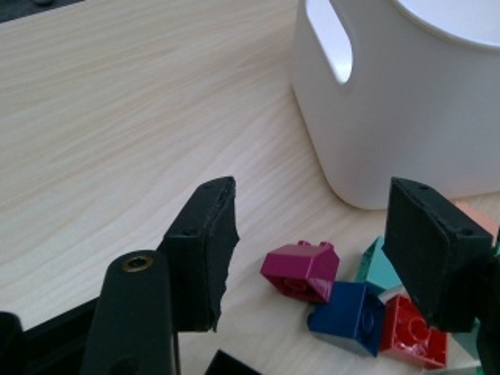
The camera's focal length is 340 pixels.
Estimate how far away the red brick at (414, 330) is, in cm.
18.0
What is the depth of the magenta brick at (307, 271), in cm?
20.0
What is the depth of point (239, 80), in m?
0.312
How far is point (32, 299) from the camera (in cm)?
19.4
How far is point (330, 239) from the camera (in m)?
0.238
